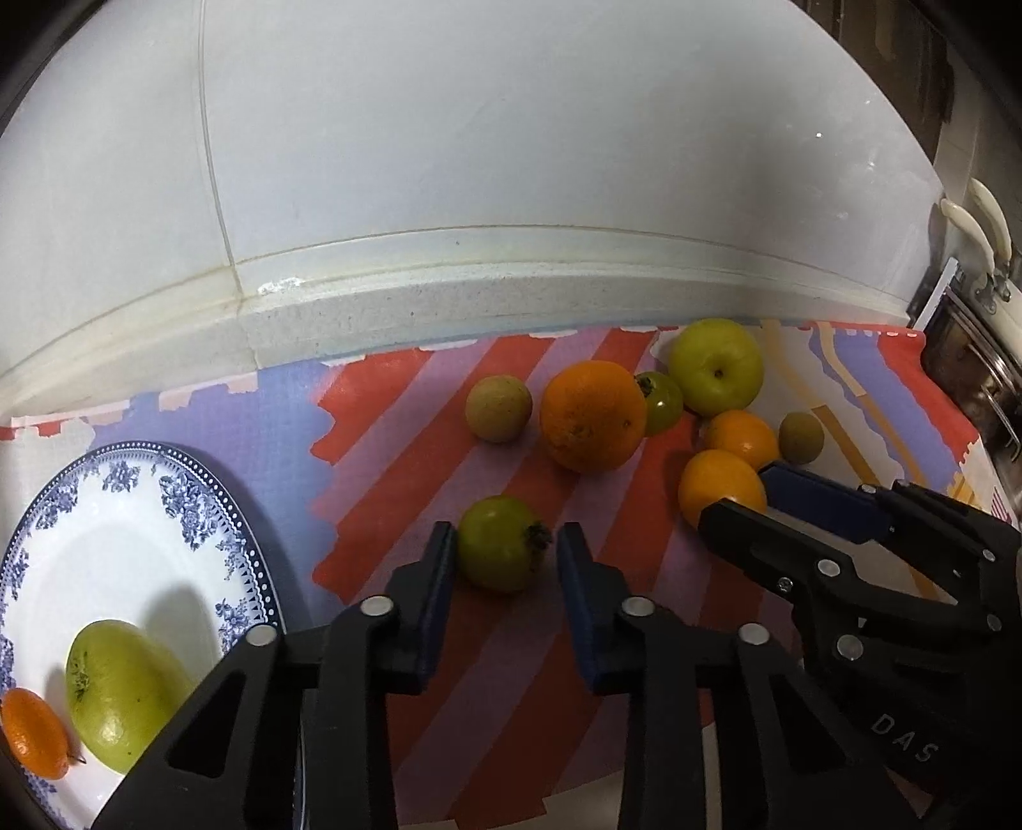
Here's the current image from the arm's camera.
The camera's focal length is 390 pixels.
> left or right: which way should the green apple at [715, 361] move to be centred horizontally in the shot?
left
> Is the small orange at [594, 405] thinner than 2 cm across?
no
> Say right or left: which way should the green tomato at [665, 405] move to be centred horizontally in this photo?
left
